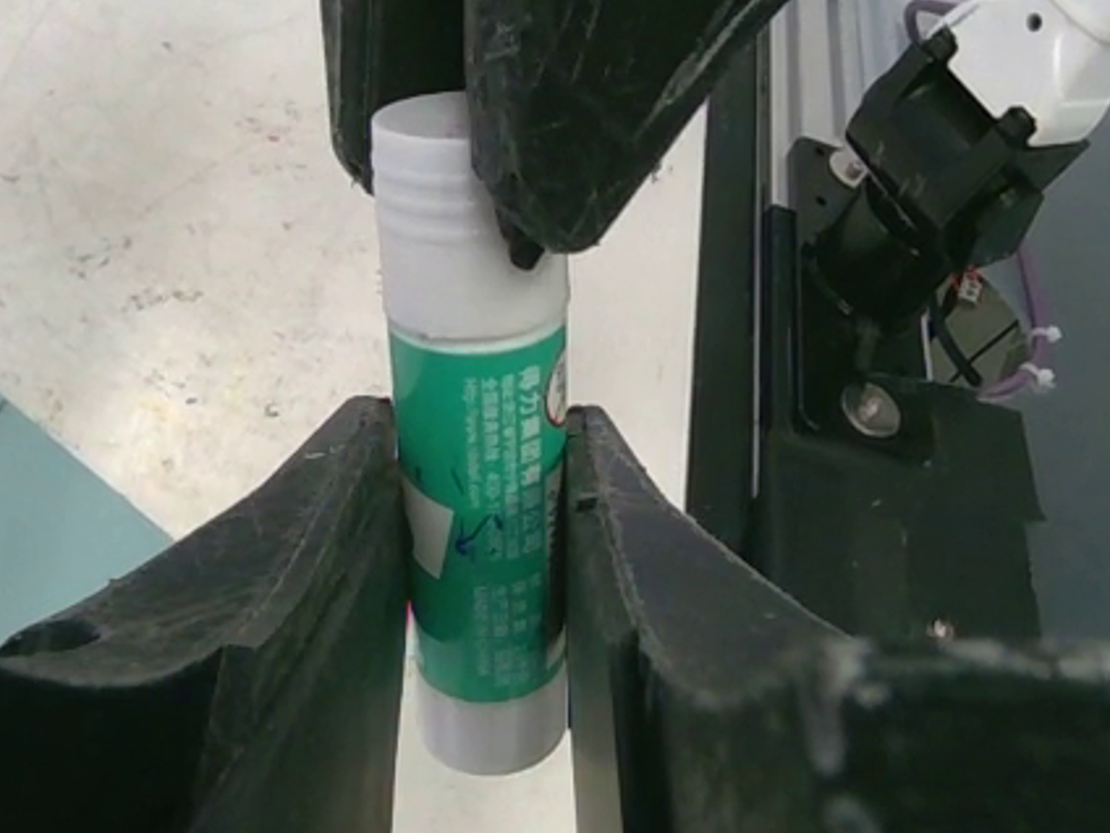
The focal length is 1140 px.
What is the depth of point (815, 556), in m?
0.483
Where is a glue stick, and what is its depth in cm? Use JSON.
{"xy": [475, 313], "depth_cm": 11.3}
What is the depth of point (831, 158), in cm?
63.2
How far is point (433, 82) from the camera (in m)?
0.116
